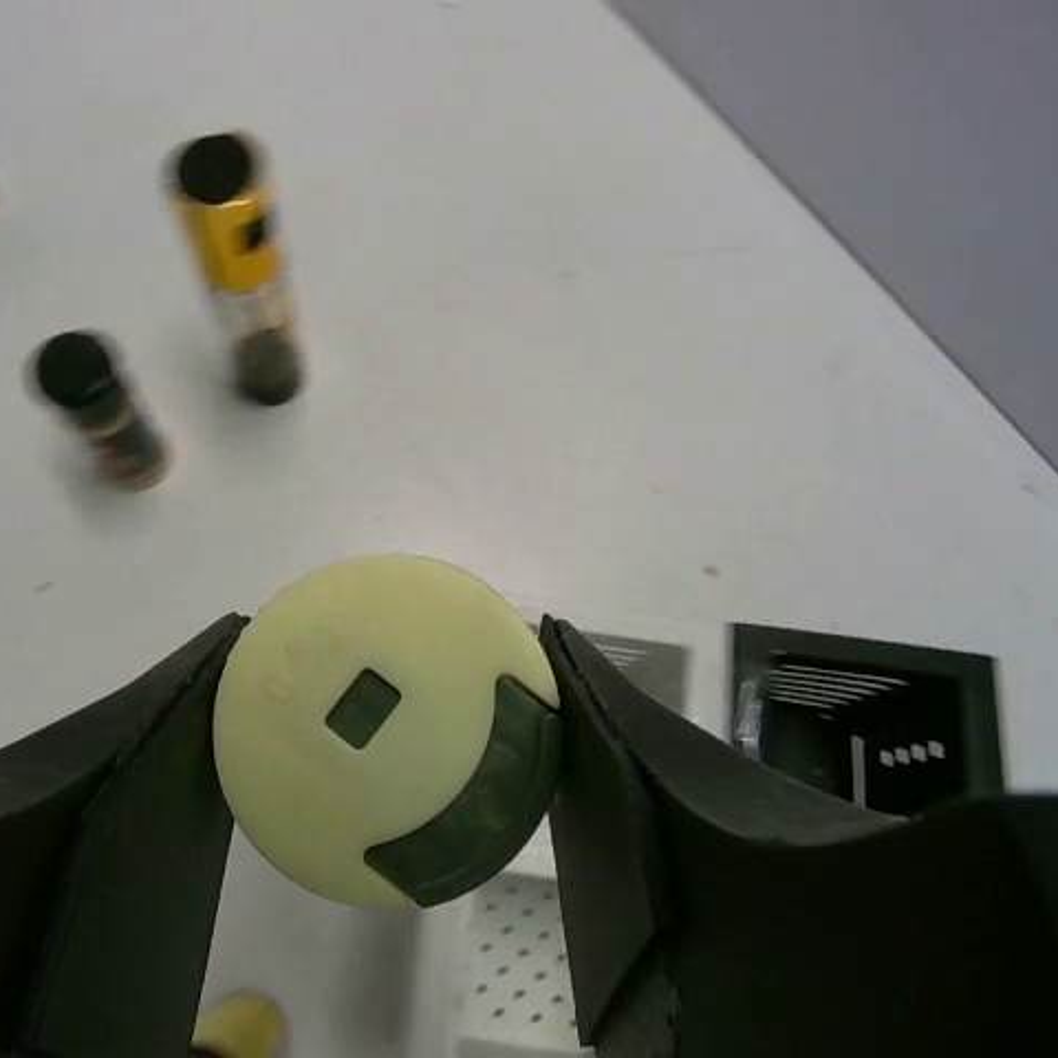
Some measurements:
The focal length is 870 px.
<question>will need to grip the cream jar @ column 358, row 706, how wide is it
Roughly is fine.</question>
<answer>5 cm</answer>
